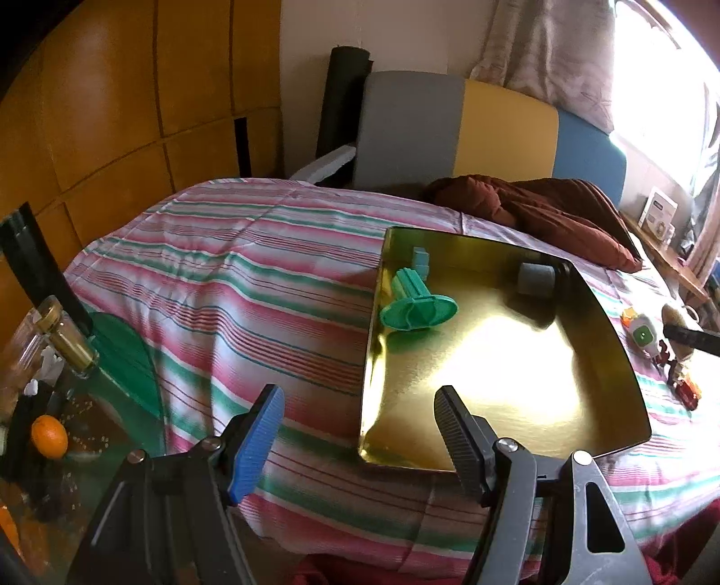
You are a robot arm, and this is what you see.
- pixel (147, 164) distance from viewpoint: 22.3 inches
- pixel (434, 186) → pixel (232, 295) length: 26.9 inches
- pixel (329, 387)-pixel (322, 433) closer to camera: pixel (322, 433)
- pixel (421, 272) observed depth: 12.5 inches
